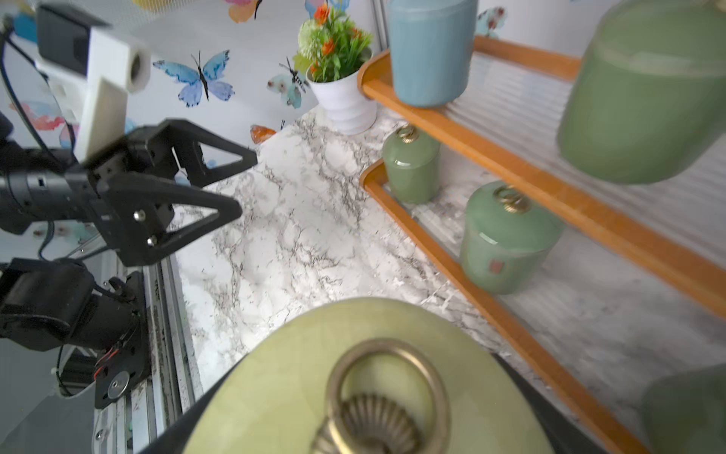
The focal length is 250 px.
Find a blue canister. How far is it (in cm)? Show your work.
Position in the image: (432, 27)
Edges: (390, 53), (471, 53)
Size in pixels = 471 - 390 = 81 px
Actual size: about 6.8 cm
Distance = focal length * actual size / size in pixels = 250 * 6.8 / 81 = 21.0 cm
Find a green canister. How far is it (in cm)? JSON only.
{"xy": [512, 230], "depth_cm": 21.4}
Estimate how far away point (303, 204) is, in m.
0.452
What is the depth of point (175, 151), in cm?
24.4
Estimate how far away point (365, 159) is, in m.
0.476
